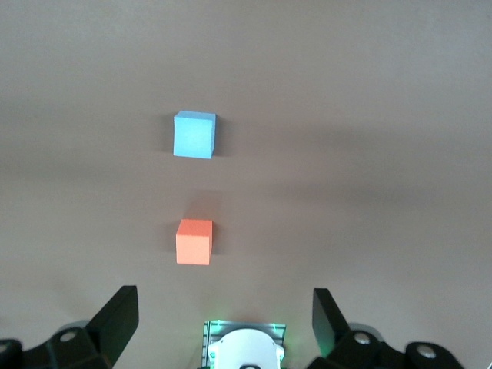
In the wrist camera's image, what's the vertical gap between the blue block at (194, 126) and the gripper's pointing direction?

0.116 m up

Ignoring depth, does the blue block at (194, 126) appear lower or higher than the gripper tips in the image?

higher

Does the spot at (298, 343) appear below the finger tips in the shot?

yep

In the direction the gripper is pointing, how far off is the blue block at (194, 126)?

0.309 m

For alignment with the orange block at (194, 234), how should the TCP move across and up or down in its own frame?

0.083 m left, 0.072 m down

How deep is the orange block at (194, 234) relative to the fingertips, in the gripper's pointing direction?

0.368 m

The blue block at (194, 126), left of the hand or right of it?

left

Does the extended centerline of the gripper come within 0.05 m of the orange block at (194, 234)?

nope

